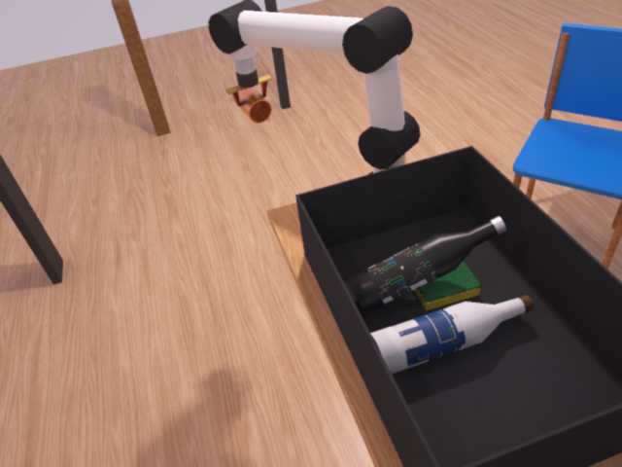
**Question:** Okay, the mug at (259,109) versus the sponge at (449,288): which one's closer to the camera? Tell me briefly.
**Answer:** The sponge is the nearer one.

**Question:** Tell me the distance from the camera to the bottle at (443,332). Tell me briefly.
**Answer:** Looks like 87.9 cm.

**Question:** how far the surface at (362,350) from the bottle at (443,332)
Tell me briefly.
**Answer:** Estimated: 14.9 cm.

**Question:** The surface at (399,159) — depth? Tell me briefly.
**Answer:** Somewhere near 118.8 cm.

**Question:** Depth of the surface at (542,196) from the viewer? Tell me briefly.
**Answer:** 250.3 cm from the camera.

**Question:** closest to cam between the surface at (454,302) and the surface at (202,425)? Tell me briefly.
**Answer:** The surface at (454,302) sits closer.

